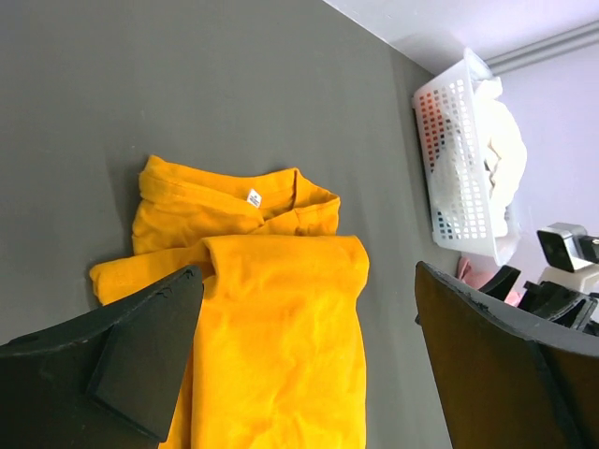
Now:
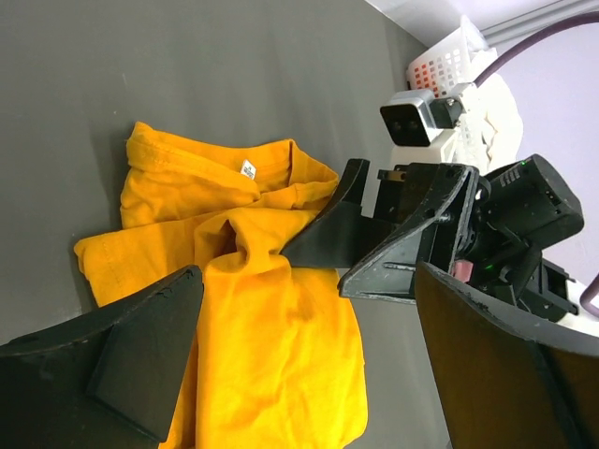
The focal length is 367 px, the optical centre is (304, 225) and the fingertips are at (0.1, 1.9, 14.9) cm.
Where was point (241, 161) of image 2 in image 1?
[248, 190]
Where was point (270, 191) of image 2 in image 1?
[274, 216]
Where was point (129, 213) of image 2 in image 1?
[140, 241]
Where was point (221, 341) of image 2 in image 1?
[215, 369]
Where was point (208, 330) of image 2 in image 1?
[201, 357]
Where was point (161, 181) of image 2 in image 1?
[170, 211]
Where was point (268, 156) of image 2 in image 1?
[273, 184]
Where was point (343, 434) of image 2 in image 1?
out of view
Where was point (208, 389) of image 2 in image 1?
[202, 415]
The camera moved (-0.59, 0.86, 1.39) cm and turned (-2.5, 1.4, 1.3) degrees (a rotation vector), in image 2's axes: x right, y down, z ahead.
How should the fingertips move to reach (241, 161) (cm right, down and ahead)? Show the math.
In image 1: (248, 190)
Lens distortion: small
Without the rotation = (248, 190) rotated by (2.5, -1.4, -1.3) degrees = (238, 175)
Shift in y = 175 - 161 = 14 px
Pixels from centre = 175 - 225 = -50 px
Depth = (focal length * move down - pixels from centre * move ahead) / shift = (367 * 0.86 - (-50) * 1.39) / 14 = (315.62 - (-69.5)) / 14 = 385.12 / 14 = 27.5 cm
Right of the camera = (x - centre x) * depth / focal length = (241 - 304) * 27.5 / 367 = -4.7 cm
Down from the camera = (y - centre y) * depth / focal length = (161 - 225) * 27.5 / 367 = -4.8 cm
From the fingertips = (right, down, depth) - fingertips = (-4.7, -4.8, 27.5) - (0.1, 1.9, 14.9) = (-4.8, -6.7, 12.6) cm
Would closing now pinch that exact spot? no
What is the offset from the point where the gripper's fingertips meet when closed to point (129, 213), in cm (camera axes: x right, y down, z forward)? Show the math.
In image 1: (140, 241)
Lens distortion: small
Without the rotation = (140, 241) rotated by (2.5, -1.4, -1.3) degrees = (130, 229)
Shift in y = 229 - 213 = 16 px
Pixels from centre = 229 - 225 = 4 px
Depth = (focal length * move down - pixels from centre * move ahead) / shift = (367 * 0.86 - 4 * 1.39) / 16 = (315.62 - 5.56) / 16 = 310.06 / 16 = 19.4 cm
Right of the camera = (x - centre x) * depth / focal length = (129 - 304) * 19.4 / 367 = -9.3 cm
Down from the camera = (y - centre y) * depth / focal length = (213 - 225) * 19.4 / 367 = -0.6 cm
From the fingertips = (right, down, depth) - fingertips = (-9.3, -0.6, 19.4) - (0.1, 1.9, 14.9) = (-9.4, -2.5, 4.5) cm
Would closing now pinch that exact spot? no
